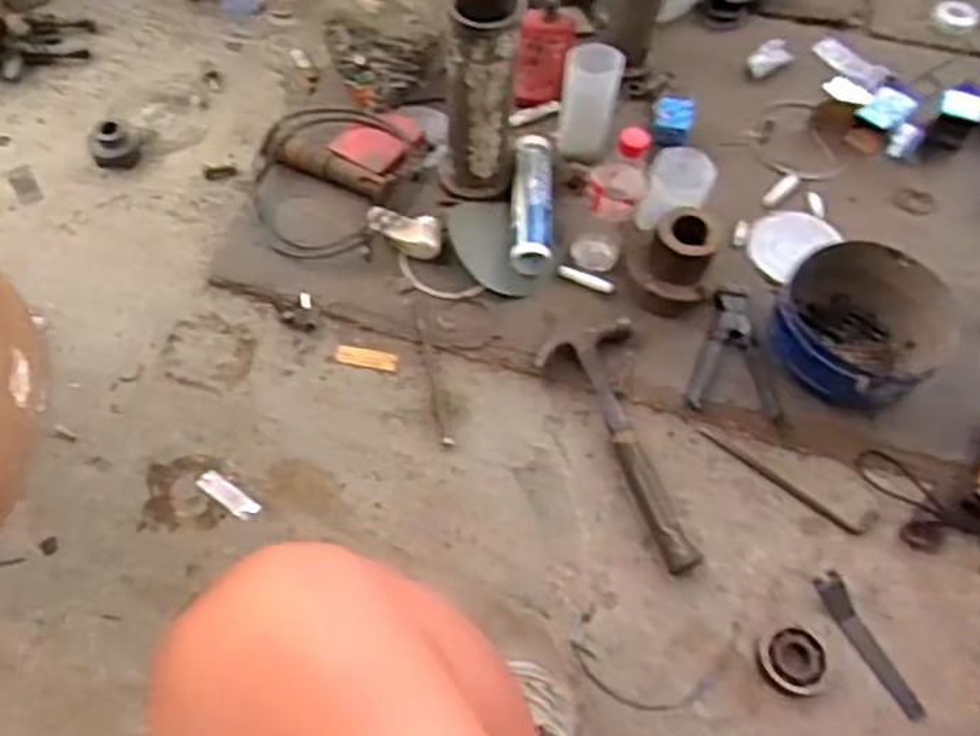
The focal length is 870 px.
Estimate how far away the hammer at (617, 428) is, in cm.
104.5
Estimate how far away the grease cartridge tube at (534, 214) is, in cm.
123.7
